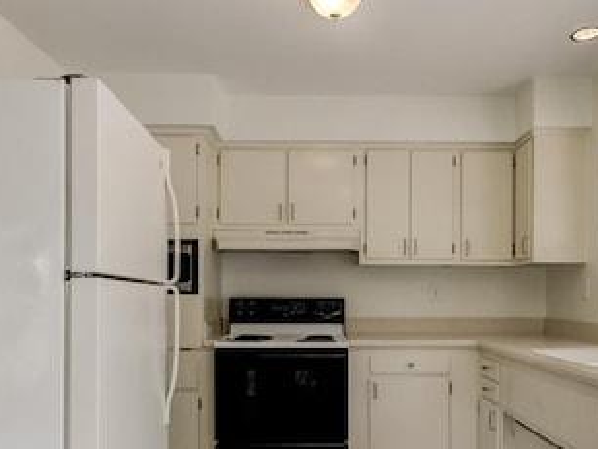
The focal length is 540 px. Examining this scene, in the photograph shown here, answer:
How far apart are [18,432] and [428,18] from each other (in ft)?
7.10

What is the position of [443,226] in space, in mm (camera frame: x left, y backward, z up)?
(-904, -3304, -25)

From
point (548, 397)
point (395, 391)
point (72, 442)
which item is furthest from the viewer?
point (395, 391)

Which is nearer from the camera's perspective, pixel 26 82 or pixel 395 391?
pixel 26 82

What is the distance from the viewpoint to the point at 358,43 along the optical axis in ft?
8.76

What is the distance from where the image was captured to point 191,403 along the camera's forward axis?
300 centimetres

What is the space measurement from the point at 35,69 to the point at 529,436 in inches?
115

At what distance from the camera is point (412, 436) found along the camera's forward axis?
2.96 meters

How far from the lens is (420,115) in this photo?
336 centimetres

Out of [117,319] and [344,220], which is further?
[344,220]

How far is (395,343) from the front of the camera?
9.87 feet

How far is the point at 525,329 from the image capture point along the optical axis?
3.45 m

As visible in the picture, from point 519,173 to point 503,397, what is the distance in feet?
4.55

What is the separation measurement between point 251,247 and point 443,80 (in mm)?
1462

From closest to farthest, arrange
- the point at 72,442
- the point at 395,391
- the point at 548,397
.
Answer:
the point at 72,442 < the point at 548,397 < the point at 395,391

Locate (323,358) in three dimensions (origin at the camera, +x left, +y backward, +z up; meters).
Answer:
(-0.14, -2.94, -0.76)

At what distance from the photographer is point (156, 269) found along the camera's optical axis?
72.6 inches

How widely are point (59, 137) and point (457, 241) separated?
251 cm

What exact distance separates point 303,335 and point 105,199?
2.17 m

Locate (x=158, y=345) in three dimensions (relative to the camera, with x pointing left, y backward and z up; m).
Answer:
(0.47, -1.82, -0.42)

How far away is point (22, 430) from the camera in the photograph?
1.27 meters

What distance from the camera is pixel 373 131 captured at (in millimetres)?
3346

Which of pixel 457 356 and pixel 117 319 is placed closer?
pixel 117 319
